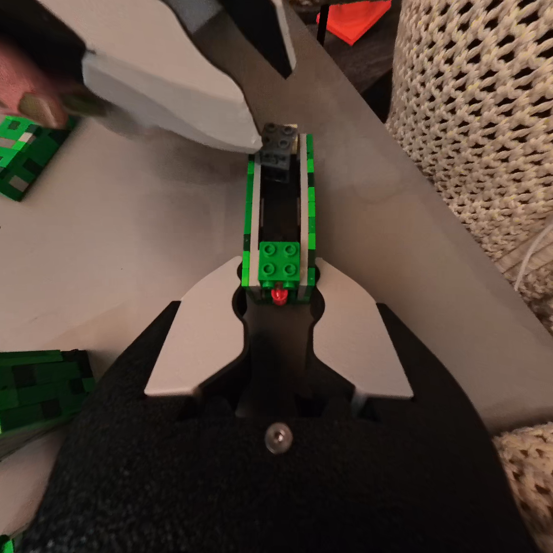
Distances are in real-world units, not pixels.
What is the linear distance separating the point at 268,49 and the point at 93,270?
158 mm

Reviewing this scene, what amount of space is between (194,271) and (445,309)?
6.19 inches

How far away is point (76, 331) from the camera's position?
0.465 feet

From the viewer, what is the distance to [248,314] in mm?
142

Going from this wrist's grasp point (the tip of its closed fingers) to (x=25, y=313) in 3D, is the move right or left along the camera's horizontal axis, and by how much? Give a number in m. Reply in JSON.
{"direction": "left", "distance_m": 0.158}

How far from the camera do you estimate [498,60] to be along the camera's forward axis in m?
0.097

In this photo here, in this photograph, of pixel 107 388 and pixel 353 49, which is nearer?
pixel 107 388

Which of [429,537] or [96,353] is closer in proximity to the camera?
[429,537]

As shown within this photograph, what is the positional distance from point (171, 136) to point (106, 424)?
0.663 feet

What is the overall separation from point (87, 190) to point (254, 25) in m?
0.162

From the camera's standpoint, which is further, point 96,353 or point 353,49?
point 353,49

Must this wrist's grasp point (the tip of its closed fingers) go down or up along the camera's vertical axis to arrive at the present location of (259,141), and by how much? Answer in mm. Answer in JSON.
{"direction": "up", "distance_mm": 44}

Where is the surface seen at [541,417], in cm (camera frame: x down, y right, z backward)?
(7.4, 13.9, -12.1)

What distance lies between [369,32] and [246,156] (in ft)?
5.955

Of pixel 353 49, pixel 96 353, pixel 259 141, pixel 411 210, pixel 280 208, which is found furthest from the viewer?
pixel 353 49

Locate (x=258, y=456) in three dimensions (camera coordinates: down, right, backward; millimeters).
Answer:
(36, -4, -47)

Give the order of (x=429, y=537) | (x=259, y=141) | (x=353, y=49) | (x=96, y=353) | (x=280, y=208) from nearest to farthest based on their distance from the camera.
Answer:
(x=429, y=537) → (x=259, y=141) → (x=280, y=208) → (x=96, y=353) → (x=353, y=49)

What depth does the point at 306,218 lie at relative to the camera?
105mm

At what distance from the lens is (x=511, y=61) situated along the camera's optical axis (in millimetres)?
94

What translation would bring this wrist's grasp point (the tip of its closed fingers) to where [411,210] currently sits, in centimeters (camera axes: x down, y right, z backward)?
(-3.6, 9.3, -1.6)

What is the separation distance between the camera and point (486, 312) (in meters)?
0.138

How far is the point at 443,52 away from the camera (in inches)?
4.44

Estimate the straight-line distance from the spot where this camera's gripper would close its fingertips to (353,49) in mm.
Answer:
1745

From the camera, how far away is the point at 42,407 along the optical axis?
0.329 ft

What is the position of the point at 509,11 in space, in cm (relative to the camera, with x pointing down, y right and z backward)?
(-10.3, 9.0, -9.0)

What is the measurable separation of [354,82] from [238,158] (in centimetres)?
145.0

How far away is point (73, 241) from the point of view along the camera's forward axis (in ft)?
0.526
